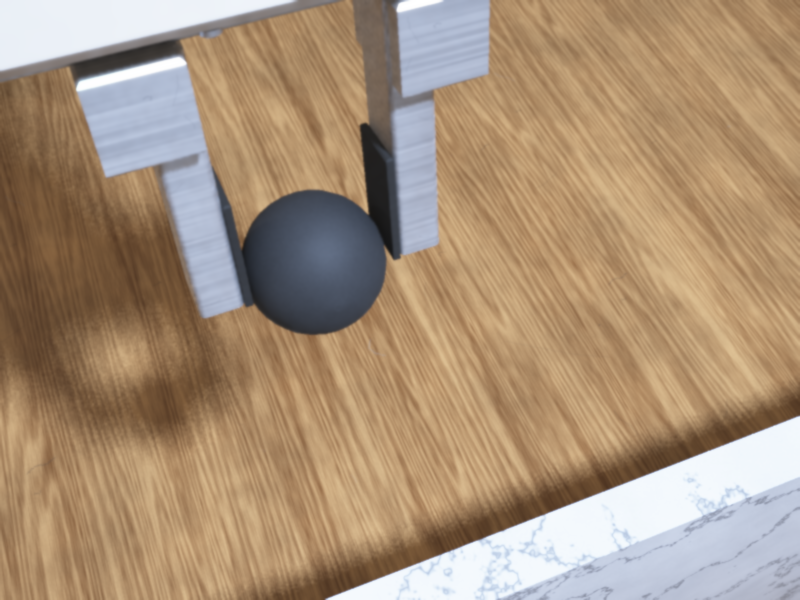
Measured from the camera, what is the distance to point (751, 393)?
0.554 metres

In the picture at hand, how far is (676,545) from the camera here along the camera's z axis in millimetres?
337

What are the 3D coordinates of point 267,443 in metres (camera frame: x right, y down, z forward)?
(-0.075, 0.081, 0.525)

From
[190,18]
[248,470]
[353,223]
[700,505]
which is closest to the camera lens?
[190,18]

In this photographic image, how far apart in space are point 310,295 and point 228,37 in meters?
0.547

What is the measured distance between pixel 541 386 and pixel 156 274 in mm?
253

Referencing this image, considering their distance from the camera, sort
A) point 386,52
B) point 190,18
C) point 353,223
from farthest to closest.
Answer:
1. point 353,223
2. point 386,52
3. point 190,18

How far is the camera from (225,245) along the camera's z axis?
0.227 metres

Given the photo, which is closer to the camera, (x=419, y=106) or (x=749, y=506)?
(x=419, y=106)

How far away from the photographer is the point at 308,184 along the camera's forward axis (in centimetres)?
64.2

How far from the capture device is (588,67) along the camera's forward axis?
723mm

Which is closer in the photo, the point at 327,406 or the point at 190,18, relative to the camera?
the point at 190,18

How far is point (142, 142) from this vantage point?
19.4 centimetres

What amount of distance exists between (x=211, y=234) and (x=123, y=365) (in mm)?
354

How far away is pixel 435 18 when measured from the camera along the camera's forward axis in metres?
0.203

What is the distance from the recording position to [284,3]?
7.10 inches

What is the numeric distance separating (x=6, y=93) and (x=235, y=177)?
0.194 meters

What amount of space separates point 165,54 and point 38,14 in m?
0.029

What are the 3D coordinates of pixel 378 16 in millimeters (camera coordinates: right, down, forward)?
(-5, -64, 208)

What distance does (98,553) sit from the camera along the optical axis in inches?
19.07

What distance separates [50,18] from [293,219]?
8.6 centimetres

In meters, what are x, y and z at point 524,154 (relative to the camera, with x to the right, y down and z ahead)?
(0.089, -0.104, 0.665)

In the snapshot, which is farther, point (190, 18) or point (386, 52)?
point (386, 52)
